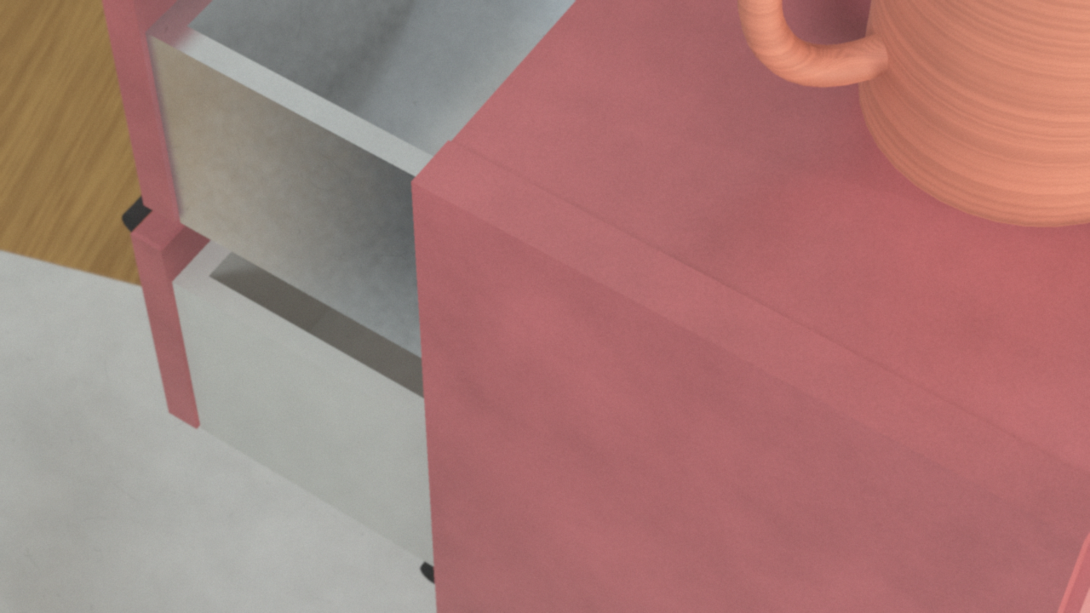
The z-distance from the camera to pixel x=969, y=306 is 563 mm.
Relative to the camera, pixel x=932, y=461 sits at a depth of 538 mm.
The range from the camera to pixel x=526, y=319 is 597 mm.
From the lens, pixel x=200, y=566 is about 1227 mm away.
